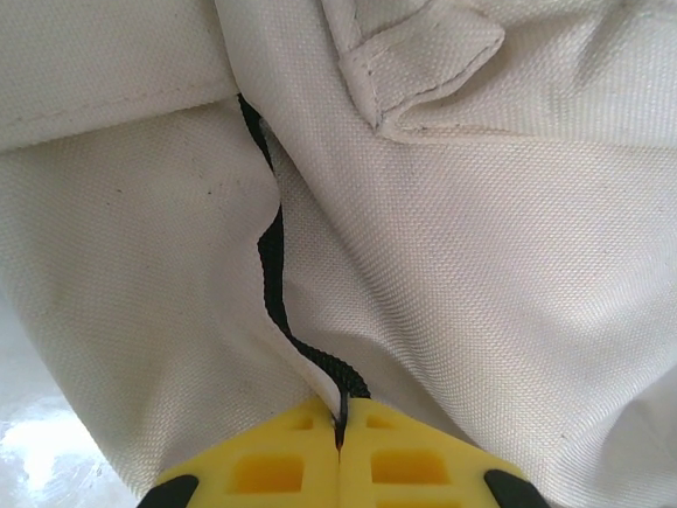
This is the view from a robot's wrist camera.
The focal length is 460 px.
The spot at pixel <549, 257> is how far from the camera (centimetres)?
The camera is 9.8 cm from the spot at pixel <549, 257>.
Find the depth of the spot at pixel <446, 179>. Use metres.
Somewhere near 0.091 m.
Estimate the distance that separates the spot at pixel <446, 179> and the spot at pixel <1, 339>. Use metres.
Roughly 0.108 m.
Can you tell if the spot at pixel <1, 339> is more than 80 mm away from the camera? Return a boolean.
true
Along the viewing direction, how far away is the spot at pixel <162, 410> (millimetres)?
81 mm or so.
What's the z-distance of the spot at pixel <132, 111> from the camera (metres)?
Roughly 0.078 m from the viewpoint.
